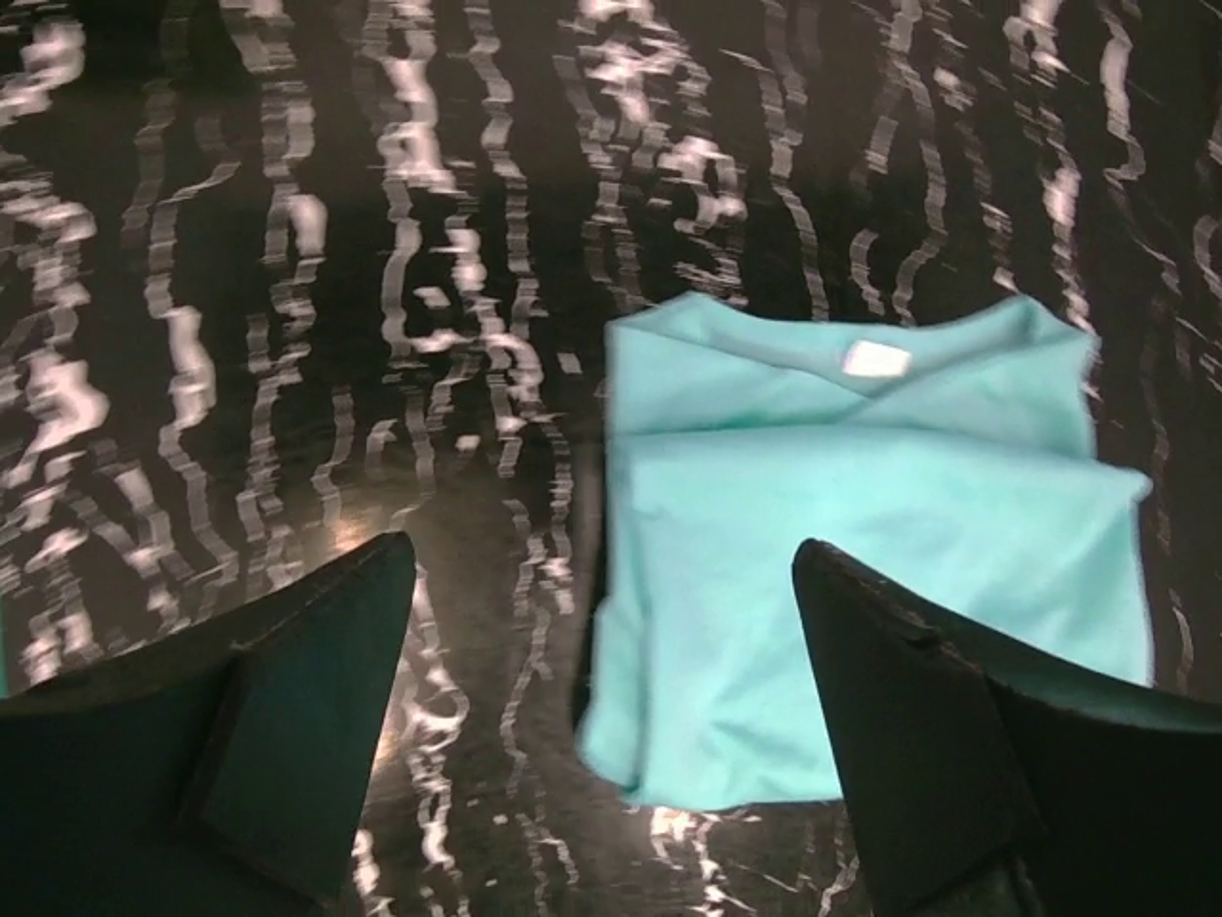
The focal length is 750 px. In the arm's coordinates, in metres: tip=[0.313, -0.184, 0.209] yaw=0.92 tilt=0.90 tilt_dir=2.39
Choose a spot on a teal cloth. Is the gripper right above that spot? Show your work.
Teal cloth: at (951, 472)
Spot straight below the gripper: (552, 517)
Gap right in the image ≈ 0.180 m
Gap up in the image ≈ 0.023 m
Image right, in the arm's axes = (cos(yaw), sin(yaw)) = (cos(0.92), sin(0.92)) = (0.606, 0.796)
Image up, in the arm's axes = (-sin(yaw), cos(yaw)) = (-0.796, 0.606)
Move = gap right * image right + gap up * image up = 0.180 * (0.606, 0.796) + 0.023 * (-0.796, 0.606) = (0.091, 0.157) m
Goal = tip + move = (0.313, -0.184) + (0.091, 0.157) = (0.404, -0.027) m
Length of the move = sqrt(0.091^2 + 0.157^2) = 0.181 m
Lined up (within 0.02 m)? 0.181 >= 0.02, so no
